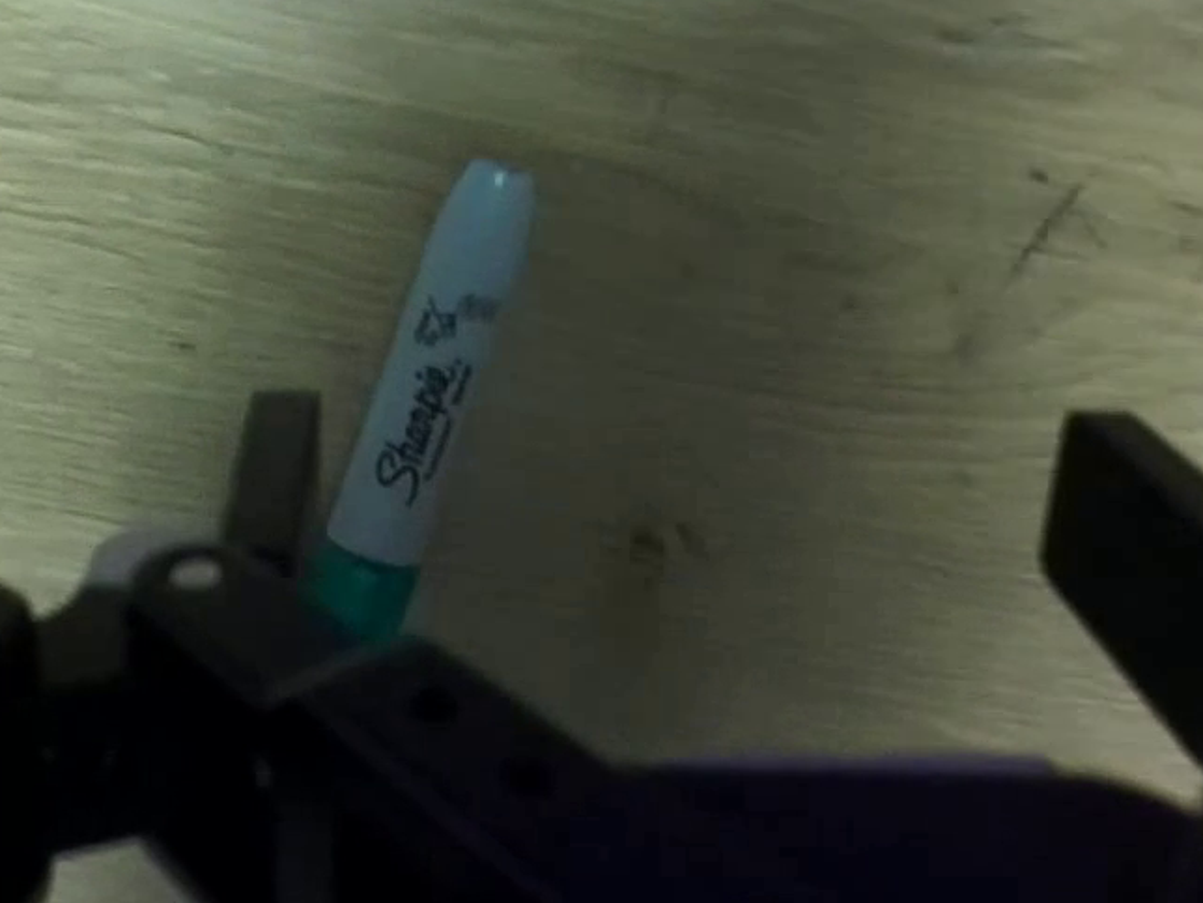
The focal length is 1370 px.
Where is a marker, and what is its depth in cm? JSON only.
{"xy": [368, 559], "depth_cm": 29.2}
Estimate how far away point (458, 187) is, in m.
0.28
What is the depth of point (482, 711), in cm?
9.2
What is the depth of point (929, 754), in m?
0.32
